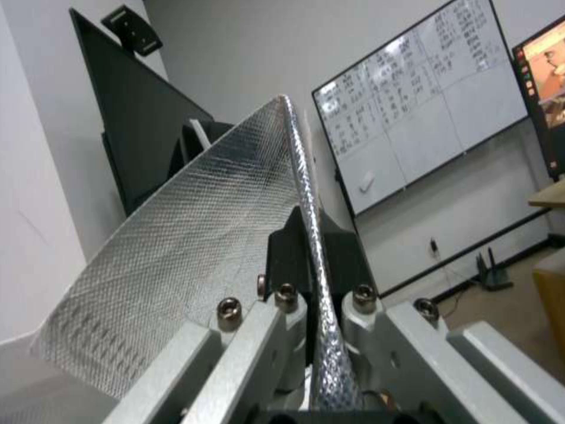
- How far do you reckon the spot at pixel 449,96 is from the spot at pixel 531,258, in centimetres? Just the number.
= 134.7
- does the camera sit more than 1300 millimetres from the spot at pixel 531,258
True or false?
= True
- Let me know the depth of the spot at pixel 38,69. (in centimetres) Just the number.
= 84.5
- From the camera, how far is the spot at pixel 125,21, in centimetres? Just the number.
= 108.9
